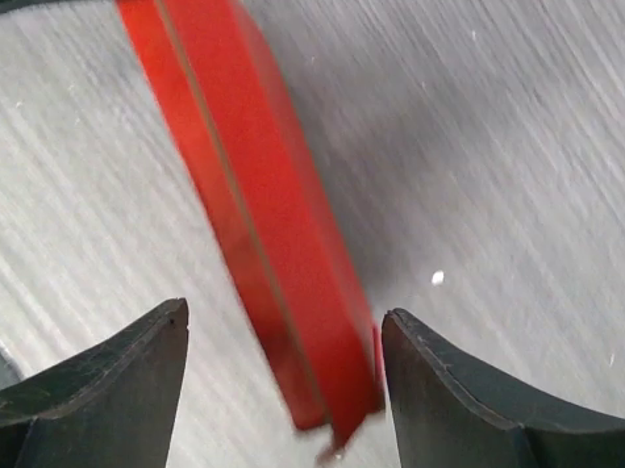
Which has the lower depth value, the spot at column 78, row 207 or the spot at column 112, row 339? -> spot at column 112, row 339
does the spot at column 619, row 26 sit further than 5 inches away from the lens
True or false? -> true
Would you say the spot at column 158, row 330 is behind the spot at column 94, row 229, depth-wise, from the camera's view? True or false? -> false
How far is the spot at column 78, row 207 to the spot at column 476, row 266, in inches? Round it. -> 7
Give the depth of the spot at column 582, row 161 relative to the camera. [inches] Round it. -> 8
